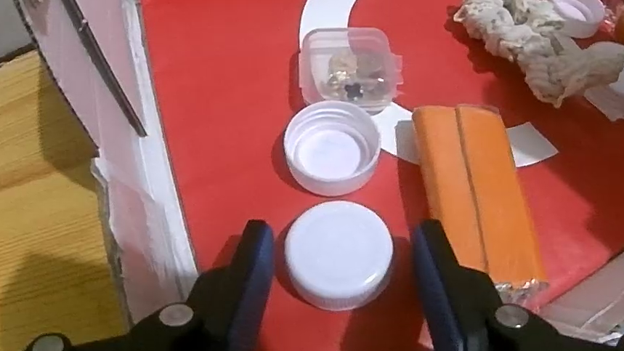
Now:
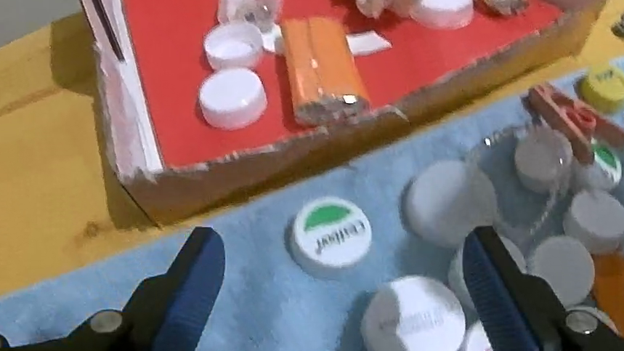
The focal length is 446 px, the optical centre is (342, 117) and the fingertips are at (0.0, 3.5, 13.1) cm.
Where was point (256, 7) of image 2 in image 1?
[360, 70]
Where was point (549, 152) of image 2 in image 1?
out of view
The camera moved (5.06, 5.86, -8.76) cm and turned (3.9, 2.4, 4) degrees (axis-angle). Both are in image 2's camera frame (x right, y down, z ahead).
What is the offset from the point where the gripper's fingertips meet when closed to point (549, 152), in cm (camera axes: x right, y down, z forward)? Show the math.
Match in image 1: out of view, so can't triangulate
Depth ≈ 19.5 cm
Right of the camera ≈ 9.8 cm
Down from the camera ≈ 1.7 cm
Offset = (right, down, depth) - fingertips = (9.8, 1.7, 19.5) - (0.0, 3.5, 13.1) = (9.8, -1.8, 6.4) cm
If I closed now, would that point be between the fingertips? no
